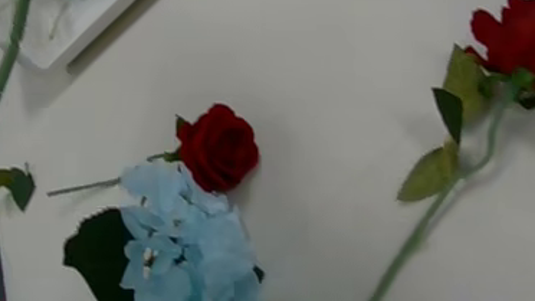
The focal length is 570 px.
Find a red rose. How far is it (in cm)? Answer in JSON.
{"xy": [220, 149], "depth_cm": 53.4}
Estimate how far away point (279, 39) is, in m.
0.644
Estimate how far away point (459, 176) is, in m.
0.434
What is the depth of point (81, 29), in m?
0.926
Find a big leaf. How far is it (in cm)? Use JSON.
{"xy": [98, 248], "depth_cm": 42.5}
